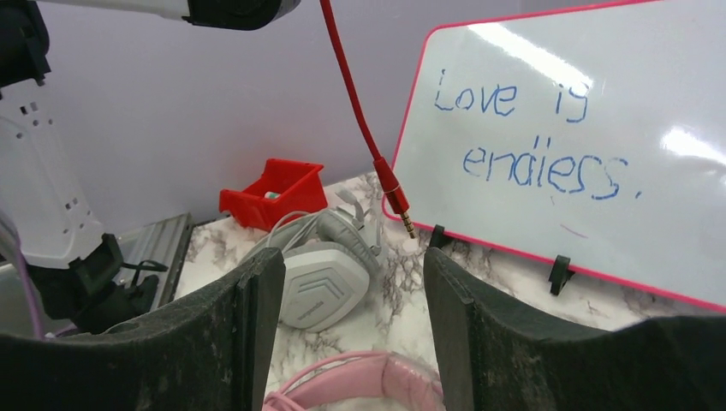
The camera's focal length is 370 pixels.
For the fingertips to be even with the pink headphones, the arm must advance 17 mm.
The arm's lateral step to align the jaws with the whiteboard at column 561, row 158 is 228 mm to the right.
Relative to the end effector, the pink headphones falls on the right.
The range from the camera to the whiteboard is 418 mm.
